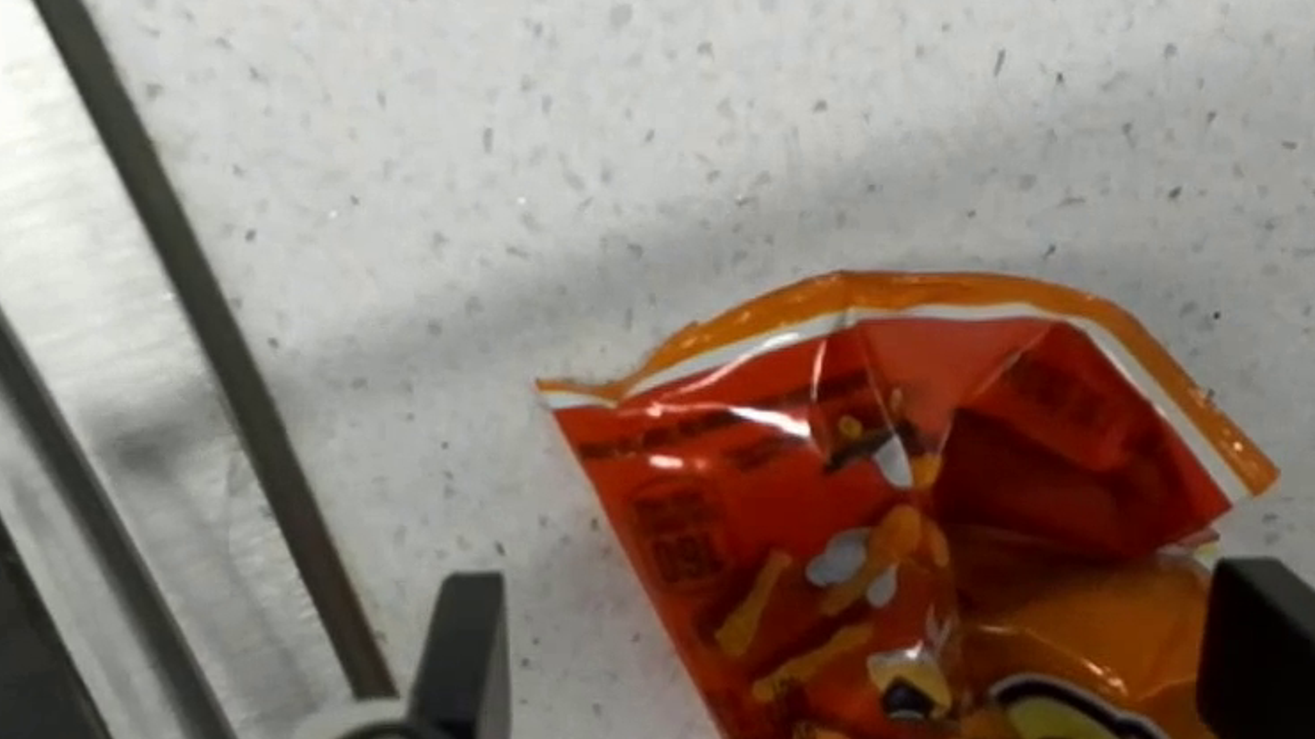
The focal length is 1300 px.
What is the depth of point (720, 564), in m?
0.20
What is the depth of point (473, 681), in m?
0.13
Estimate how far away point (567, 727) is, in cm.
23.8
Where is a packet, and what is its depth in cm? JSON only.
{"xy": [919, 468], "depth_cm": 18.3}
